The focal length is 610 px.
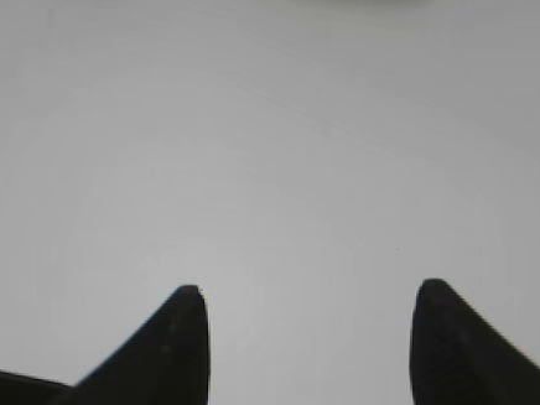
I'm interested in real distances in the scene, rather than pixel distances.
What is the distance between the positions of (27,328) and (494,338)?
33.1 cm

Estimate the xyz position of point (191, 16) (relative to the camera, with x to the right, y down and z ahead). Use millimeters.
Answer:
(-64, -152, 505)

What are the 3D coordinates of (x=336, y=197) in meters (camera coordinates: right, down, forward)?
(0.044, -0.003, 0.400)

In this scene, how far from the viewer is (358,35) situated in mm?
480

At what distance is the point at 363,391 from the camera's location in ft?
1.09

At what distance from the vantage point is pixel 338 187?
1.324ft

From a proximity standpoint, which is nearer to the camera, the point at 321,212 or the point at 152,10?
the point at 321,212

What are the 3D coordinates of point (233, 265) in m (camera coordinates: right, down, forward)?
(-0.022, 0.039, 0.379)

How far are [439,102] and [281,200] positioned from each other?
0.462 ft

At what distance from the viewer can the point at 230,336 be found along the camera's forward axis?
35.5cm

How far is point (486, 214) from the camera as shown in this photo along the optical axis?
38.4 cm

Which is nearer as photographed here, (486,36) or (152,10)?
(486,36)

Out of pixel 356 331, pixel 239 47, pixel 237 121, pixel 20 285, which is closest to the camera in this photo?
pixel 356 331

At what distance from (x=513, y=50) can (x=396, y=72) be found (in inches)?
3.68

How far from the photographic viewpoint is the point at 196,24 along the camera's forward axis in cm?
50.0

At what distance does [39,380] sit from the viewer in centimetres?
35.2

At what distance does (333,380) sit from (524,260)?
140 mm

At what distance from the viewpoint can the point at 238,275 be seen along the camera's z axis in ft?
1.23

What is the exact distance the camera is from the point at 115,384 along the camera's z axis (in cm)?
8.5

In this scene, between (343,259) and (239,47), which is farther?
(239,47)

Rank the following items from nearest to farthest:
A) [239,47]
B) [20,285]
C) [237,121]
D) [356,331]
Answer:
[356,331] < [20,285] < [237,121] < [239,47]

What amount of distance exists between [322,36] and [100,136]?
0.611ft

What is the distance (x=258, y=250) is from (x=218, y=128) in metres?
0.10
